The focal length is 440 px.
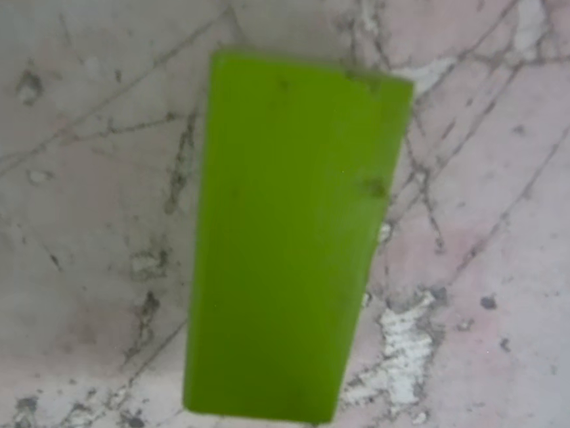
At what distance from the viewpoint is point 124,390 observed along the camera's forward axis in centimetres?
11.4

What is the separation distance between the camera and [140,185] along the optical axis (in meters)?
0.096

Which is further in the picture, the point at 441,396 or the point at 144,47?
the point at 441,396

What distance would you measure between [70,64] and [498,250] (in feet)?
0.335

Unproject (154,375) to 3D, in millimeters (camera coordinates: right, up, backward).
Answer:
(-35, -40, -113)

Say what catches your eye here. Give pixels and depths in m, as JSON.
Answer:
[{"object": "green brick", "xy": [290, 239], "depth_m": 0.072}]

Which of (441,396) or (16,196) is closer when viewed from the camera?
(16,196)

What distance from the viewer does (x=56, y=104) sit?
8.9 cm

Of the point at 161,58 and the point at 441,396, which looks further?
the point at 441,396

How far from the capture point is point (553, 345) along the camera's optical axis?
0.119 m

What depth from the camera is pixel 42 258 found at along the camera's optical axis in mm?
100

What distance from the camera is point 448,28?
9.1 centimetres

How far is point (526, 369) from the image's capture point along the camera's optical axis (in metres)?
0.121

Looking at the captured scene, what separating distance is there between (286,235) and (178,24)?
0.045 meters

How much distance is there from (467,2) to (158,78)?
0.062 metres

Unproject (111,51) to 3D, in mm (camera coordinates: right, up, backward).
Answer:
(-34, 30, -87)

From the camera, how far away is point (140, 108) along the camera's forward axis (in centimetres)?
9.1

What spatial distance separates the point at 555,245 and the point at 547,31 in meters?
0.046
